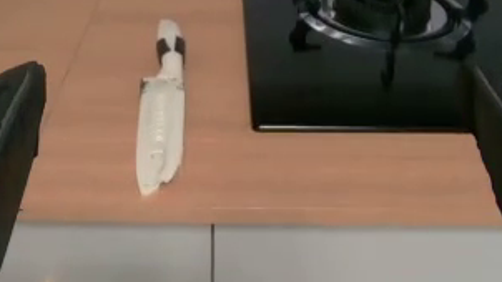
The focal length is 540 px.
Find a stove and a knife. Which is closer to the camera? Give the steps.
Stove: pixel (366, 25), depth: about 66.3 cm
Knife: pixel (162, 103), depth: about 51.5 cm
Comparison: 51.5 < 66.3
Answer: knife
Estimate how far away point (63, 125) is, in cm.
50.8
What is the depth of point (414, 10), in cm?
67.3
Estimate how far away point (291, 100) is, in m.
0.55
